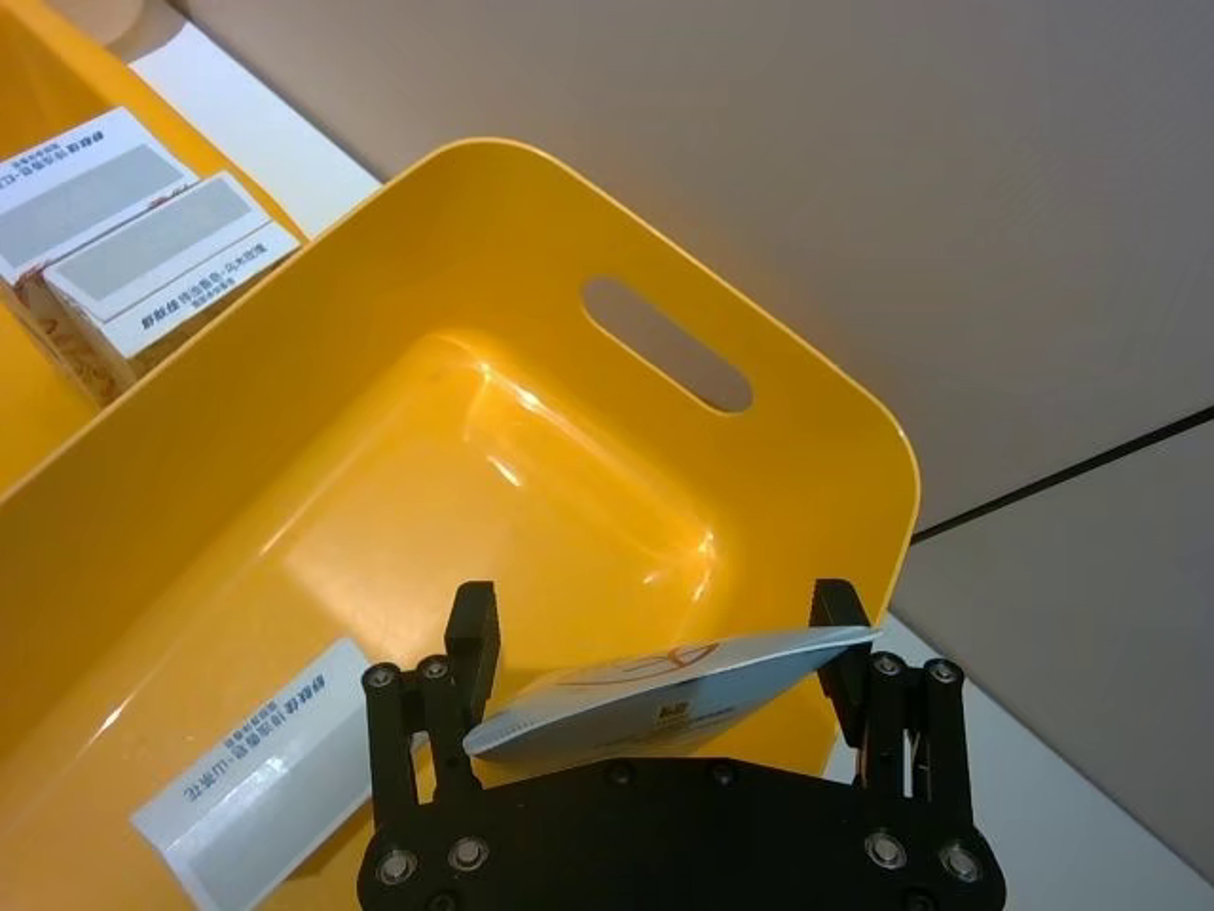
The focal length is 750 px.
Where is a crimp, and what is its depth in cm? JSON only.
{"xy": [662, 691], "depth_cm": 13.2}
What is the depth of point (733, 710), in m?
0.14
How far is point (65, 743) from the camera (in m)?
0.25
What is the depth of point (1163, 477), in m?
0.23
